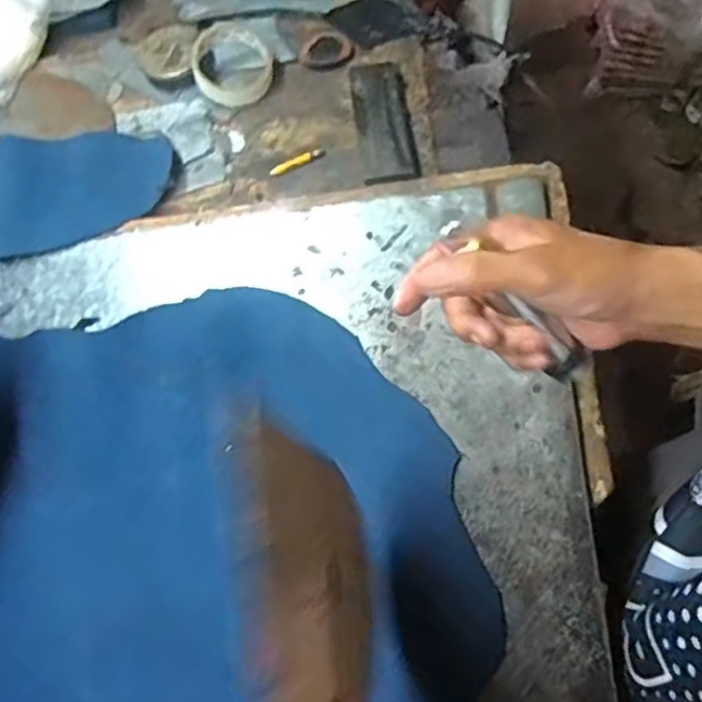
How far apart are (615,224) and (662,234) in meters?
0.167

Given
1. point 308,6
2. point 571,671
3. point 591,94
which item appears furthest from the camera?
point 591,94

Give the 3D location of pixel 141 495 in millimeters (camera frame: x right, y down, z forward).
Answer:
(-178, 123, 563)

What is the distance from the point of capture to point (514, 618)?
1.613 ft

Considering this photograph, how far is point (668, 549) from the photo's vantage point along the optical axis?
444 mm

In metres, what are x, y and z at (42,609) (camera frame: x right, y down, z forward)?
(-0.243, 0.204, 0.520)

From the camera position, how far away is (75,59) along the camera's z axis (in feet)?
2.702

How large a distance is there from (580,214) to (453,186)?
1.170m

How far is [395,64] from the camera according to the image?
73.9 centimetres

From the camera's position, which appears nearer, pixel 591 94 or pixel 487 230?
pixel 487 230

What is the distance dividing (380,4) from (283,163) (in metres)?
0.236

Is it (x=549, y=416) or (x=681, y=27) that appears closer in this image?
(x=549, y=416)

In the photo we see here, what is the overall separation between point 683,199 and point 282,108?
127.5 centimetres

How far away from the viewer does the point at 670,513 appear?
52.0 centimetres

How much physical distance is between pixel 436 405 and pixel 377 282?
13.1 centimetres

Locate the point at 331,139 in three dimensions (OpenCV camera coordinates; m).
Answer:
(-0.020, -0.224, 0.718)

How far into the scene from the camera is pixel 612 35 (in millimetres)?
1617

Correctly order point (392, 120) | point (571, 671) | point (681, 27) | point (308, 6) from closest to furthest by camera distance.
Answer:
point (571, 671), point (392, 120), point (308, 6), point (681, 27)

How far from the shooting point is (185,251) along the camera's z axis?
0.660 metres

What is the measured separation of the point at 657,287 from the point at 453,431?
0.238 metres

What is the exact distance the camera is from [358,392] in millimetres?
582

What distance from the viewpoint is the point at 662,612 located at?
0.379 metres

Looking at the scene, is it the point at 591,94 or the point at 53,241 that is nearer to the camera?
the point at 53,241
